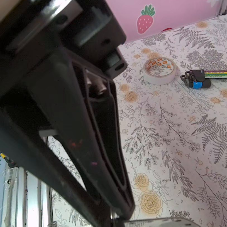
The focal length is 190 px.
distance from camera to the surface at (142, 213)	0.326 m
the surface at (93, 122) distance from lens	0.091 m
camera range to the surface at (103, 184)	0.089 m
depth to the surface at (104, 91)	0.123 m
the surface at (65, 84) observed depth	0.079 m
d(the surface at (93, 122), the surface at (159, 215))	0.297 m
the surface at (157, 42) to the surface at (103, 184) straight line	0.642 m
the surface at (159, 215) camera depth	0.321 m
